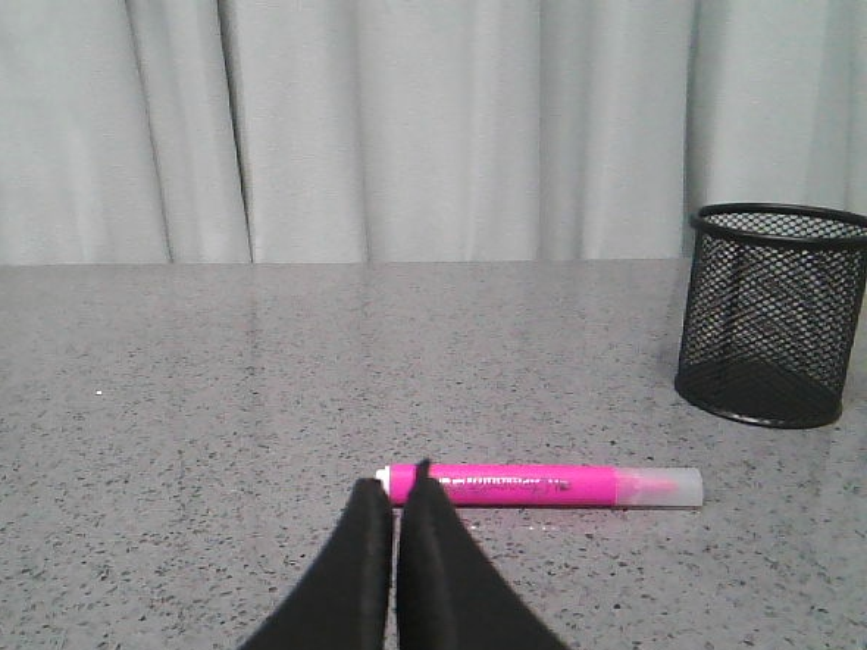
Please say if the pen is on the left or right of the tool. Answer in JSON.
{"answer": "right"}
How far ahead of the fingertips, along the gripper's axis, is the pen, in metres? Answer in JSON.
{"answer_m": 0.156}
